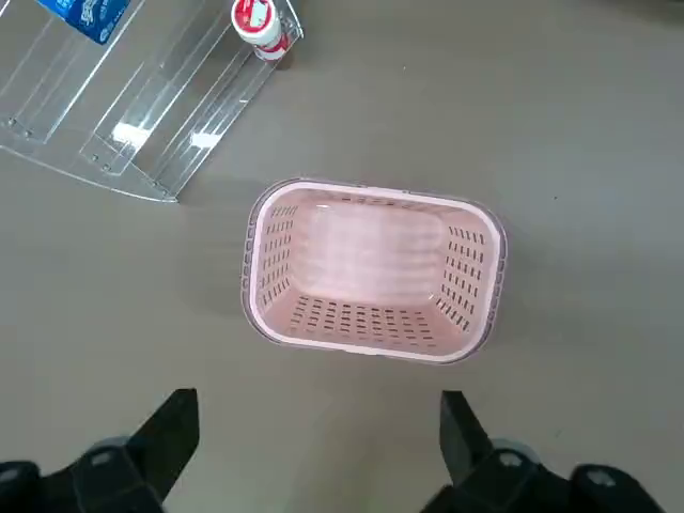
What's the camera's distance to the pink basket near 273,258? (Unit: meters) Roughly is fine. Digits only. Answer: 0.54
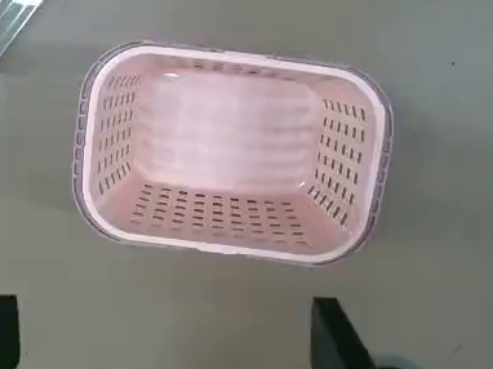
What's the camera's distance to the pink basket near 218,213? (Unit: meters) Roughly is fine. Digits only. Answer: 0.59
